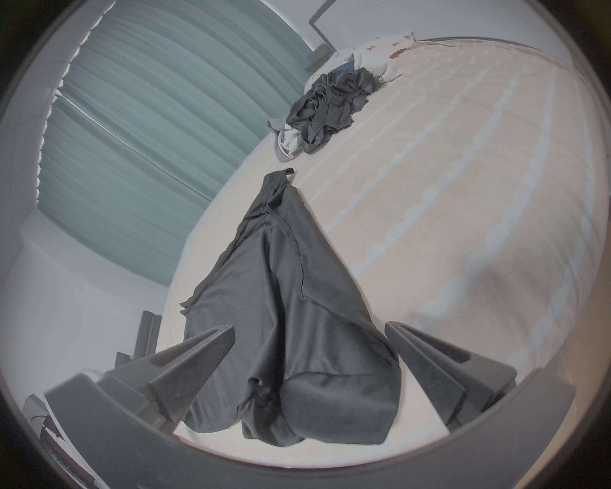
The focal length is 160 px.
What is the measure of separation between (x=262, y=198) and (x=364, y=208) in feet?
0.712

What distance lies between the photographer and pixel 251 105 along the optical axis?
1.107 metres

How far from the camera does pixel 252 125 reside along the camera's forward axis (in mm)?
1222

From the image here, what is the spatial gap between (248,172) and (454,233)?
821 millimetres

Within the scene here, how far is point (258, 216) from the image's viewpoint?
0.339m

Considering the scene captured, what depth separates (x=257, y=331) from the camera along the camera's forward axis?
0.679 ft

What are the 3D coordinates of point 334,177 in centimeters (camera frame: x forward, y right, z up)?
(26.2, 4.9, 11.2)

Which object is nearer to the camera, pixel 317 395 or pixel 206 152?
pixel 317 395

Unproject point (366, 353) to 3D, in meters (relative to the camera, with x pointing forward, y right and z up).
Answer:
(0.112, 0.048, -0.086)

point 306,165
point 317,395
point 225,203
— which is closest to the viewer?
point 317,395

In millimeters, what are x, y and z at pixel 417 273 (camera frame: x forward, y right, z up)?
(122, 95, -24)

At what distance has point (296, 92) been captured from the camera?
1141 mm

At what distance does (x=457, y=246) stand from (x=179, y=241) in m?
2.260

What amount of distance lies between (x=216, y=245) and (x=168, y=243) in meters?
1.742

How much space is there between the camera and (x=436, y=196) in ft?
0.446

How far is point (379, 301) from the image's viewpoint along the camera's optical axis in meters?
0.134

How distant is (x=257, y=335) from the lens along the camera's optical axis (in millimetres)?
204

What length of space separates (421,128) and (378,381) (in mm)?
312

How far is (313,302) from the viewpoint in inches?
6.80

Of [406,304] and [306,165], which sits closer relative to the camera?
[406,304]

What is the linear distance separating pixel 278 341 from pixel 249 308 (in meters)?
0.091

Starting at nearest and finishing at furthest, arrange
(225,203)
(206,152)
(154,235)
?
(225,203) → (206,152) → (154,235)

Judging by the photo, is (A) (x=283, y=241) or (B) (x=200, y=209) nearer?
(A) (x=283, y=241)
